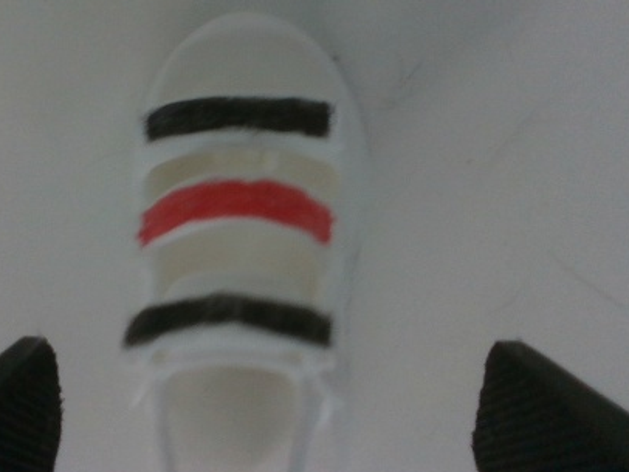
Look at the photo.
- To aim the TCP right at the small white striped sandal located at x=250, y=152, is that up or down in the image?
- up
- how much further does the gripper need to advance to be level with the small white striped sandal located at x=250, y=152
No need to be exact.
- 2 inches
